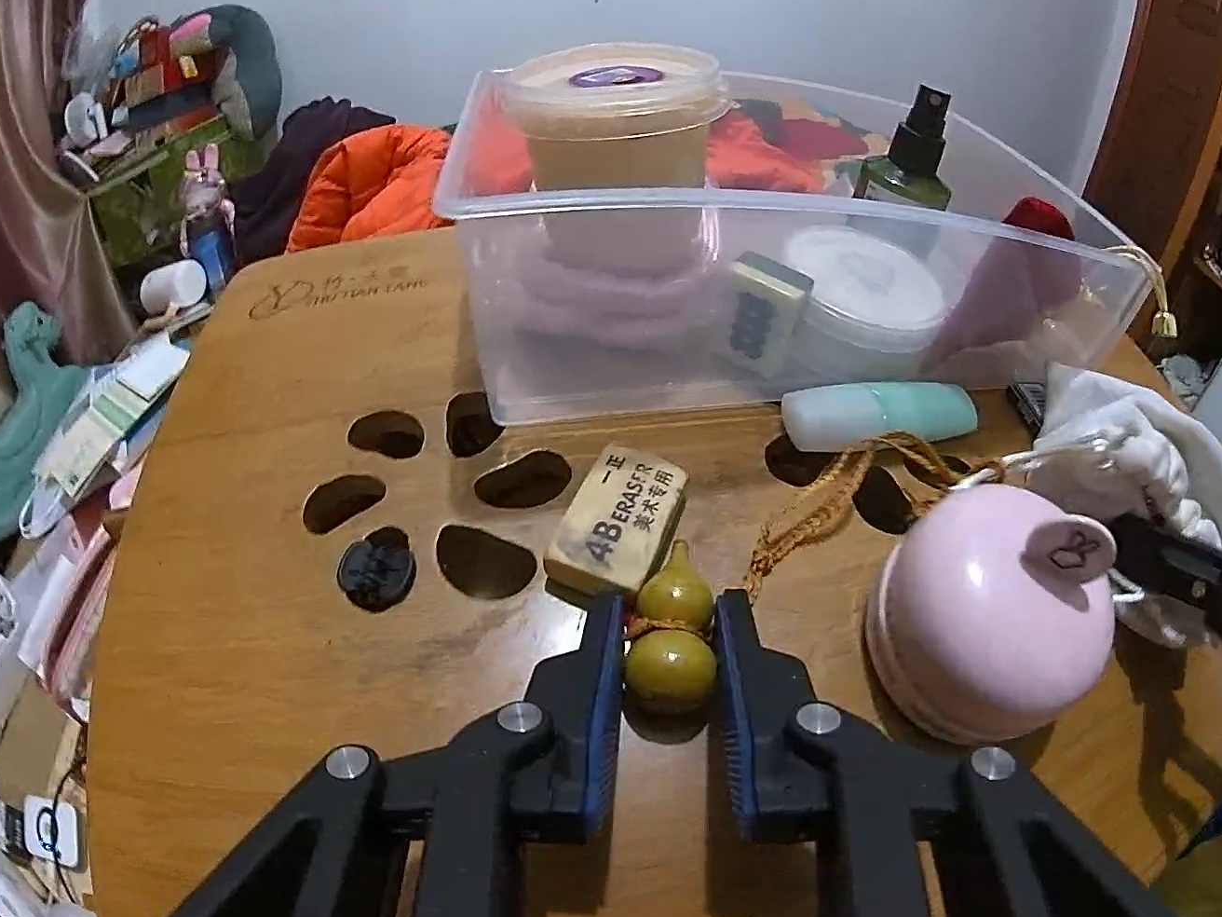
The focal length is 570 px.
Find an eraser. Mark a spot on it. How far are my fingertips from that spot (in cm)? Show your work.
Where the fingertips would meet: pixel (672, 613), depth ~ 13.1 cm
Eraser: pixel (617, 520), depth ~ 13.5 cm
Forward = object depth - fingertip depth = 13.5 - 13.1 = 0.4 cm
Right of the fingertips ~ -1.3 cm
Down from the fingertips ~ -2.1 cm
Straight-line distance = sqrt(forward**2 + right**2 + down**2) = sqrt(0.4**2 + (-1.3)**2 + (-2.1)**2) = 2.5 cm
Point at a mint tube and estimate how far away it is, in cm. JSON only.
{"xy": [878, 415], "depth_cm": 16.7}
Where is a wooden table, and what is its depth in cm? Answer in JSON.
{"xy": [301, 422], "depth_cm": 15.7}
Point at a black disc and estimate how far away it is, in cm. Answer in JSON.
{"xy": [377, 573], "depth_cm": 12.8}
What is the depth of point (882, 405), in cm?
17.0
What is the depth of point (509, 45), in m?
1.297
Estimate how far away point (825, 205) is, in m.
0.126
